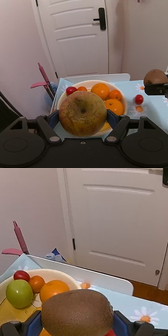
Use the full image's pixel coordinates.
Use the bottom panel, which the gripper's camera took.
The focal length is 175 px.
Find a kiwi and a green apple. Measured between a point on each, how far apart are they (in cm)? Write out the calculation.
Kiwi: at (76, 315), depth: about 12.1 cm
Green apple: at (18, 294), depth: about 32.4 cm
Gap across the image: about 11.1 cm
Depth gap = 32.4 - 12.1 = 20.3 cm
Total distance = sqrt(gap across the image^2 + depth gap^2) = sqrt(11.1^2 + 20.3^2) = 23.1 cm
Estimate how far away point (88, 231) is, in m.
1.380
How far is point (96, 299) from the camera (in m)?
0.131
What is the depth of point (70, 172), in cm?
111.9
